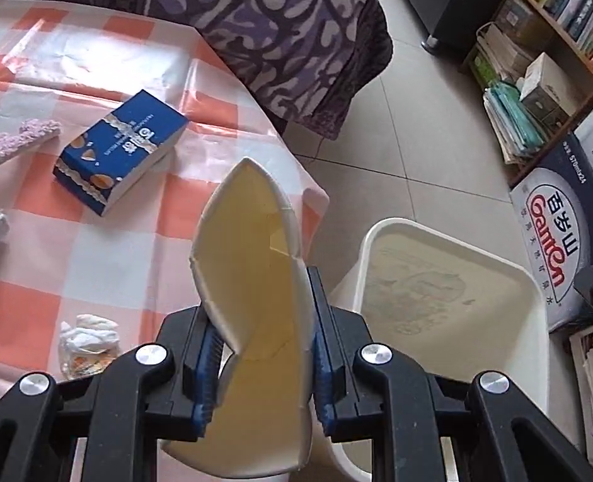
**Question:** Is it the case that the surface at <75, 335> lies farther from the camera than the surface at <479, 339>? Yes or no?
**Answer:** No

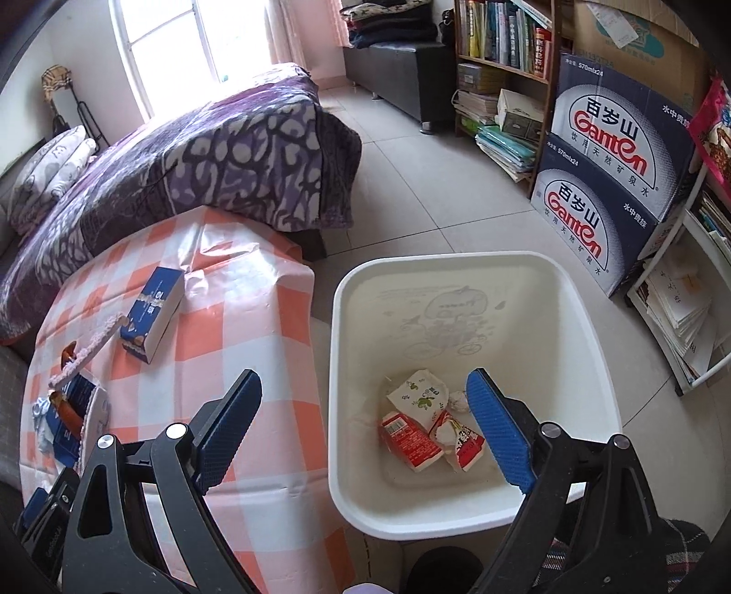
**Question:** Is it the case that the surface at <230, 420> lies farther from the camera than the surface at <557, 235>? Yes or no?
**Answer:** No

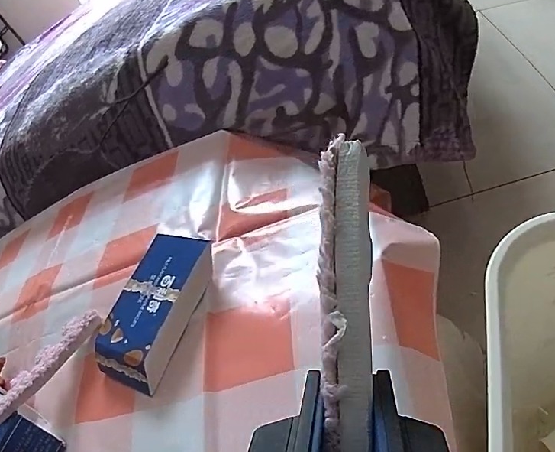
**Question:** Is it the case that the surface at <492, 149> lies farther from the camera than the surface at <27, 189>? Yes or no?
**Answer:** Yes

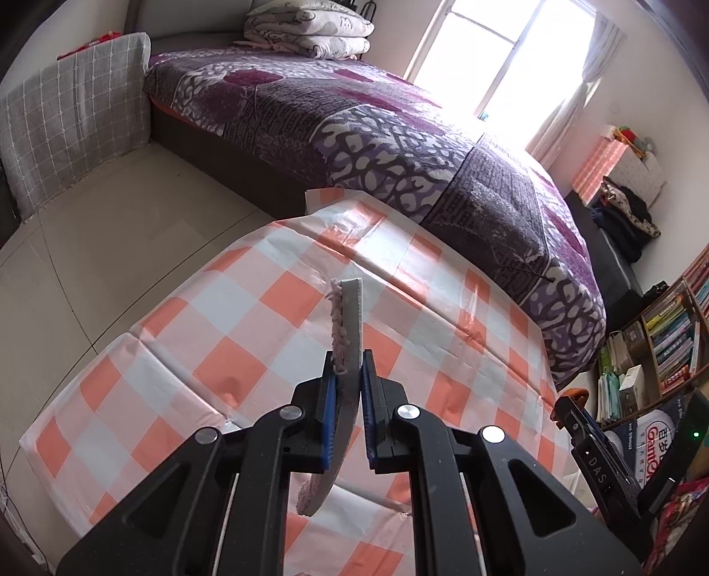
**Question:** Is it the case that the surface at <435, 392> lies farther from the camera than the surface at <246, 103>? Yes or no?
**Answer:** No

